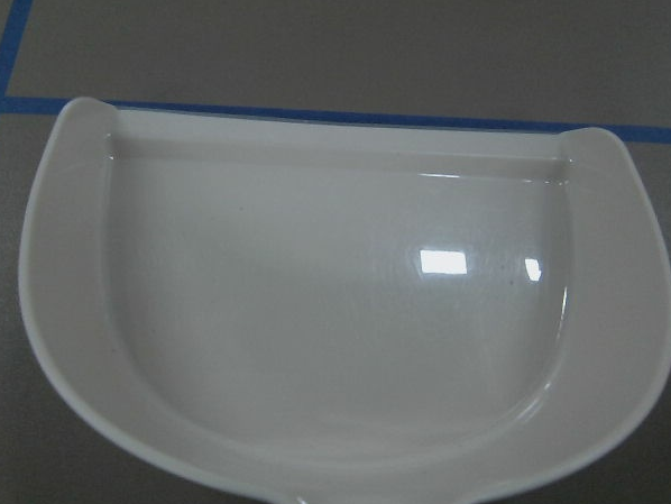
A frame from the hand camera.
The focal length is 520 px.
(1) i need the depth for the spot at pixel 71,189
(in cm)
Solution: 22.6 cm or so.
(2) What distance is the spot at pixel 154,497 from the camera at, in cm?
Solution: Around 19.4 cm.
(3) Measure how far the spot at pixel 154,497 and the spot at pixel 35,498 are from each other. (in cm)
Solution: Estimated: 4.4 cm.
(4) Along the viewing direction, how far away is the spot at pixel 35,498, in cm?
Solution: 19.1 cm, roughly.
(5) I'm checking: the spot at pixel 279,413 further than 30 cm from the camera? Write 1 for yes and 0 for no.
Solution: 0
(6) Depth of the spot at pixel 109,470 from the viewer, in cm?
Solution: Roughly 19.6 cm from the viewpoint.
